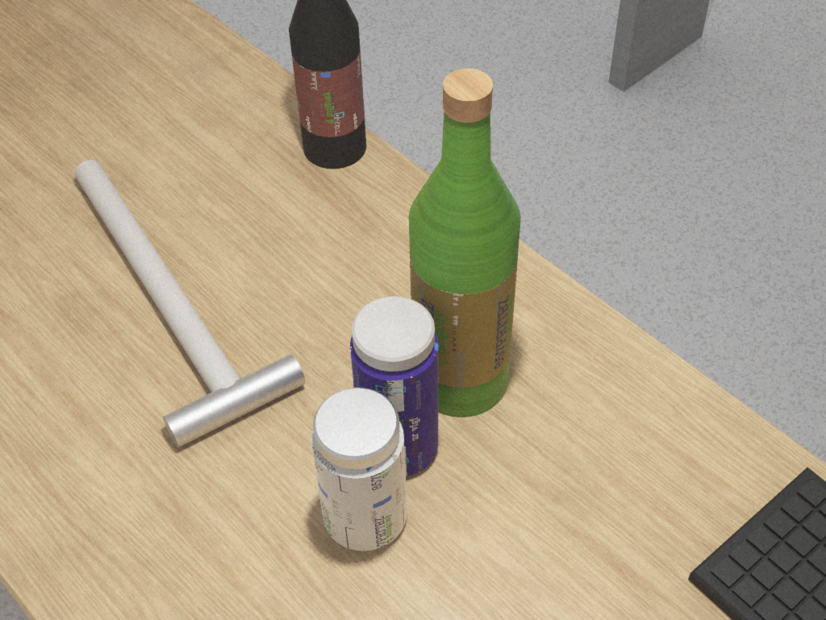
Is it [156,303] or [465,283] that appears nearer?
[465,283]

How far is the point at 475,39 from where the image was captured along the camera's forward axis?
232.7 cm

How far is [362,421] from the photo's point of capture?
76.2cm

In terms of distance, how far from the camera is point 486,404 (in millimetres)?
908

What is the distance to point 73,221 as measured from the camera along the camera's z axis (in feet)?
3.455

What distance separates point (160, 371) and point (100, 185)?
0.204m

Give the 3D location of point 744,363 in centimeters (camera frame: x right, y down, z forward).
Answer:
(51.4, 8.3, 181.5)

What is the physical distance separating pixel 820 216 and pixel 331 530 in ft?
4.703

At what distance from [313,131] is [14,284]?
29.3cm

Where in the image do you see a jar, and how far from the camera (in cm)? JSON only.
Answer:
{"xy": [360, 468], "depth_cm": 75.4}

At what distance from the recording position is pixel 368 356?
0.769 m

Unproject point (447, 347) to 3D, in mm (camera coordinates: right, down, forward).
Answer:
(25, 27, 846)

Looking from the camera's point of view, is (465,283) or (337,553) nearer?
(465,283)

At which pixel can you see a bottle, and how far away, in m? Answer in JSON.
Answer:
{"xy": [467, 253], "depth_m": 0.767}

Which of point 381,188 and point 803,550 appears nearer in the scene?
point 803,550

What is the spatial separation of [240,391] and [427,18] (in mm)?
1618

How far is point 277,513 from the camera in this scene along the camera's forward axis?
2.831ft

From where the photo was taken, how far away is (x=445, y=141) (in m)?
0.730

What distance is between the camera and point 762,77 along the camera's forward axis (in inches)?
88.23
